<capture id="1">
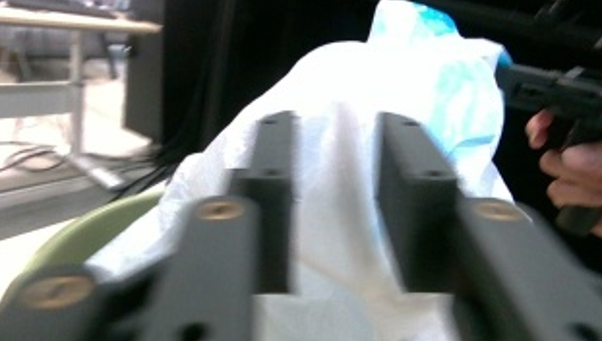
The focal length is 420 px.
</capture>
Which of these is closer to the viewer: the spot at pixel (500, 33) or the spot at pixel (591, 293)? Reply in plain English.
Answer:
The spot at pixel (591, 293).
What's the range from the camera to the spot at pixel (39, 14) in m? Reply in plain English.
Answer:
It's about 1.4 m away.
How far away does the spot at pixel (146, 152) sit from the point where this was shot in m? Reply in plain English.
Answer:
The camera is 2.3 m from the spot at pixel (146, 152).
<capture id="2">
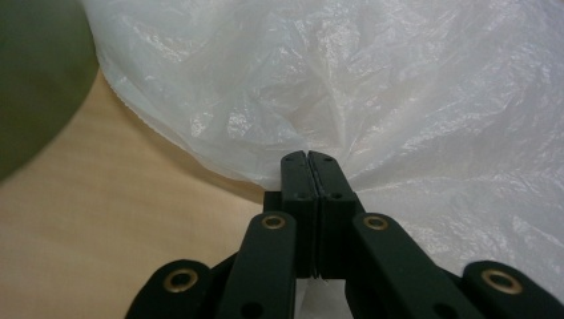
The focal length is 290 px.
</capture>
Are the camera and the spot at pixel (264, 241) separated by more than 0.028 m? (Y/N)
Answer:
Y
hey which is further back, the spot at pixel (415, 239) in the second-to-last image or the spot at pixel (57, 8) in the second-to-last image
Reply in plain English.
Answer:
The more distant is the spot at pixel (57, 8) in the second-to-last image.
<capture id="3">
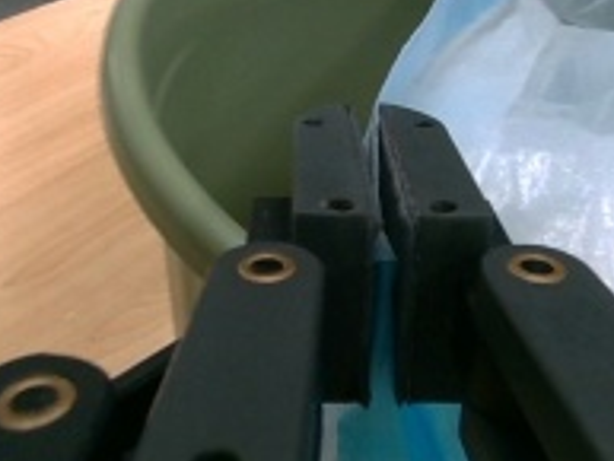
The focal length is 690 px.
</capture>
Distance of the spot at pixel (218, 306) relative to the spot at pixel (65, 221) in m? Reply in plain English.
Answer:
Just about 0.3 m.
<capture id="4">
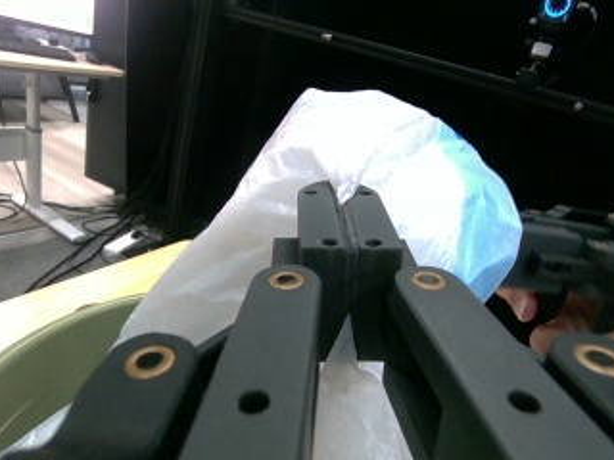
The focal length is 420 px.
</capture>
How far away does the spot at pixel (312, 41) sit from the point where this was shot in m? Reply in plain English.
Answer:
Approximately 1.4 m.
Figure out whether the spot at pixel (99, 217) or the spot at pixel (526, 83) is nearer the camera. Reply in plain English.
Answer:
Closer: the spot at pixel (526, 83)
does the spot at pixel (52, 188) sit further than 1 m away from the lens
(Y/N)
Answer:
Y
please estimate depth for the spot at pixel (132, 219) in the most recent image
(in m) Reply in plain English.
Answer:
Looks like 2.1 m.
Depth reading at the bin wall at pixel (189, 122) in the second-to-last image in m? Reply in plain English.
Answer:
The depth is 0.2 m.
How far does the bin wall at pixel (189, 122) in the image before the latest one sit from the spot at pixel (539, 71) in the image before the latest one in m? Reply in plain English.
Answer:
Somewhere around 0.1 m.
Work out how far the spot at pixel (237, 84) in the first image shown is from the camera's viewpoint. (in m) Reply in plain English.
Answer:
1.7 m, roughly.
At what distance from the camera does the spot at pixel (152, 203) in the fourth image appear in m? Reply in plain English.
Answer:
Its depth is about 1.9 m.
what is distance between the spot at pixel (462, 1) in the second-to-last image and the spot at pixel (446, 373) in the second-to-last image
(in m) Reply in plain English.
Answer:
0.1 m or so.
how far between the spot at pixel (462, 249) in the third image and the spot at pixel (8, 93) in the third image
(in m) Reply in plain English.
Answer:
Around 0.4 m.
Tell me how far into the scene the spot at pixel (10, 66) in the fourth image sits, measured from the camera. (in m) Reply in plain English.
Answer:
The depth is 1.3 m.
